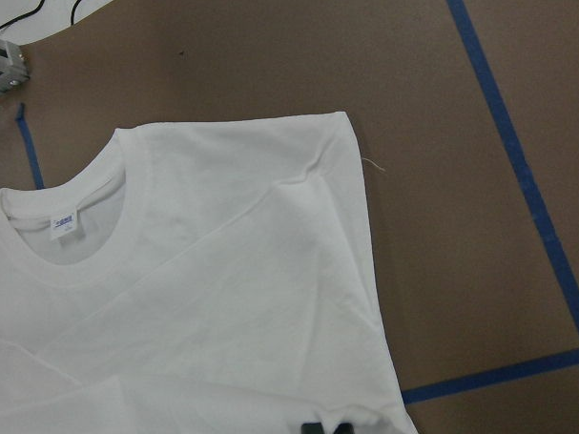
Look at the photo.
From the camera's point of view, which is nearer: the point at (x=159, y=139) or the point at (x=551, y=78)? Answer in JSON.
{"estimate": "point at (x=551, y=78)"}

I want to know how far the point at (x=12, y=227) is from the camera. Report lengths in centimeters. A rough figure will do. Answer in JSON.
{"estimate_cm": 43}

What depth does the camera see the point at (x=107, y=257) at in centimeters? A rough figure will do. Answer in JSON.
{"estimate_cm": 40}

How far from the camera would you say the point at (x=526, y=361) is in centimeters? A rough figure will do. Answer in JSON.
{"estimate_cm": 30}

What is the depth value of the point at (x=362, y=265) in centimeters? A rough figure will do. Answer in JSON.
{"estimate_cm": 33}

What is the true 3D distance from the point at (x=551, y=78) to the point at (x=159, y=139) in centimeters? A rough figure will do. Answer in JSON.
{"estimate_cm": 31}

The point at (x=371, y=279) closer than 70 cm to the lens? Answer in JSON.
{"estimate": true}

